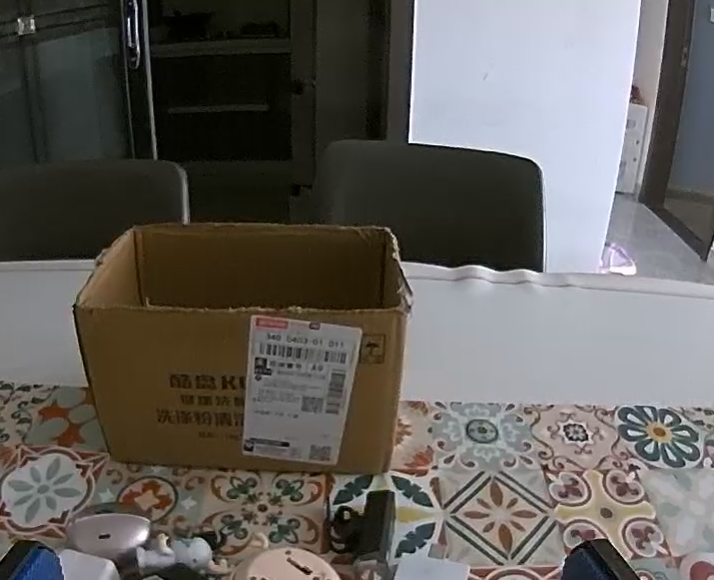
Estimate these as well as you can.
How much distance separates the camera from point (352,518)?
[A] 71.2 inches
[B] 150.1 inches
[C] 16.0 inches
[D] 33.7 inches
C
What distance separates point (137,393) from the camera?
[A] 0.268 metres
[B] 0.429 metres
B
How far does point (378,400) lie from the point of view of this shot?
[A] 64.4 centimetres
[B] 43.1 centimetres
B
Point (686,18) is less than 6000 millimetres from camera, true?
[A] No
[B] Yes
B
